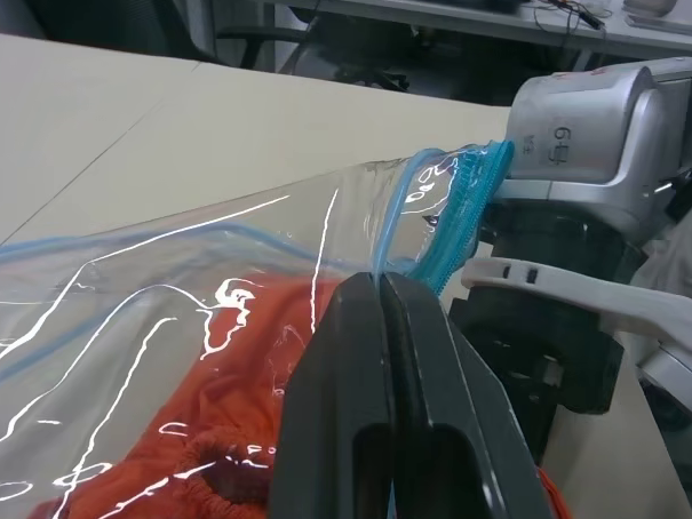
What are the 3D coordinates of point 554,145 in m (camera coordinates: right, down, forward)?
(0.073, -0.040, 0.157)

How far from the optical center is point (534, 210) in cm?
15.9

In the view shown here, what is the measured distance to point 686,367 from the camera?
122mm

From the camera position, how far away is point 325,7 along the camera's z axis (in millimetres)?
939

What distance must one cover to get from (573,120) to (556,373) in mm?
85

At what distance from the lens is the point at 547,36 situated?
917mm

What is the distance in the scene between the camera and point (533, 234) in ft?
0.522

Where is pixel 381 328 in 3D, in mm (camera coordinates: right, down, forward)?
(6, 11, 72)

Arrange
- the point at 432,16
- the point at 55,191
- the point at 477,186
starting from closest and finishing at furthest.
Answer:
the point at 477,186, the point at 55,191, the point at 432,16

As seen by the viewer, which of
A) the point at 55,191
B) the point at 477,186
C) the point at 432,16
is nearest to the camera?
the point at 477,186

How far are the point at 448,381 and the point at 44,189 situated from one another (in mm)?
400

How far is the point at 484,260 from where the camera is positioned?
0.531 ft

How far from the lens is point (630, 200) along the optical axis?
0.486 feet

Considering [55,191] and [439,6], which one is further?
[439,6]

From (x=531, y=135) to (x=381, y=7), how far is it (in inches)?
35.26

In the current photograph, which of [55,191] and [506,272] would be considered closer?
[506,272]

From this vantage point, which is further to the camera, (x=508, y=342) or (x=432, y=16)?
(x=432, y=16)

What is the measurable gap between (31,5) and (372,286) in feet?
3.682

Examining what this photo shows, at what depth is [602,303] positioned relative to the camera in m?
0.134

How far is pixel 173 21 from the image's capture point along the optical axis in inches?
34.75

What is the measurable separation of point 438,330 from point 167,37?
0.993m

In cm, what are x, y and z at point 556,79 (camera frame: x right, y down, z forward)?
(7.7, -6.6, 16.3)

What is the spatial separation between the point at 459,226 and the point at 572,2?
1093mm
